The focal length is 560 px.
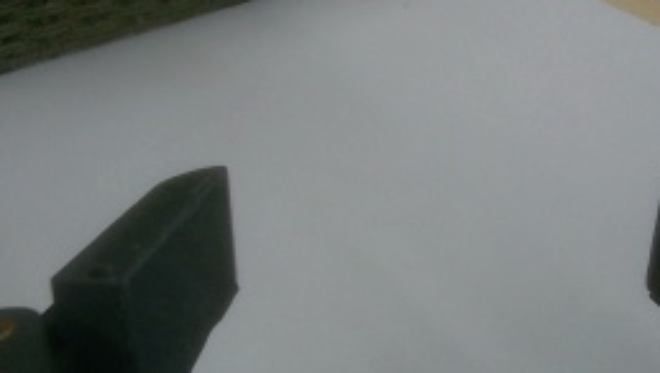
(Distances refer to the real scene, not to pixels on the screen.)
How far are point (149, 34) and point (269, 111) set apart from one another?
0.13 m

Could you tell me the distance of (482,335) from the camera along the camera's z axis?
220mm

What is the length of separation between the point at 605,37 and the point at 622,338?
25.7 cm

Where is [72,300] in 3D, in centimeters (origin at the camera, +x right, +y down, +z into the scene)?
(-3.0, 1.3, 6.9)

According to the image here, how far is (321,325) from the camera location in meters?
0.23

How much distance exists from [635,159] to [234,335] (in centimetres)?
22.7

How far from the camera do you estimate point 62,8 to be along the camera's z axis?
358 millimetres

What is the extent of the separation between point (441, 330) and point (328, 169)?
10.6 cm

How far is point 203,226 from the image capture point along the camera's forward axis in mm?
89

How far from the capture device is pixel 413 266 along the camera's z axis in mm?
245

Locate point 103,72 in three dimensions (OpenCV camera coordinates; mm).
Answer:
(-140, -72, 361)

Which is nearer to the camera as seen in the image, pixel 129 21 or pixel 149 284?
pixel 149 284

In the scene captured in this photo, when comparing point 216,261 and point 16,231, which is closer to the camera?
point 216,261

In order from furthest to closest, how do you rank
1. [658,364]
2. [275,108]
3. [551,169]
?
1. [275,108]
2. [551,169]
3. [658,364]

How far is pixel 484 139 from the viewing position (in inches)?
12.02

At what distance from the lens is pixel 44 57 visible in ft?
1.21

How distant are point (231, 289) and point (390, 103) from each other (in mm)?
247

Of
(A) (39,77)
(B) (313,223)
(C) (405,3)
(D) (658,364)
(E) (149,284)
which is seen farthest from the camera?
(C) (405,3)

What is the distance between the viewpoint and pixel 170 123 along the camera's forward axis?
0.32 meters

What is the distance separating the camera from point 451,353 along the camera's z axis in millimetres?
215

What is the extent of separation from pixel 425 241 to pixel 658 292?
0.522ft

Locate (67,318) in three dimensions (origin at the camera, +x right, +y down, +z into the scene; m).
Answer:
(-0.031, 0.016, 0.070)

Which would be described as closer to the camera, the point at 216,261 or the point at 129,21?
the point at 216,261
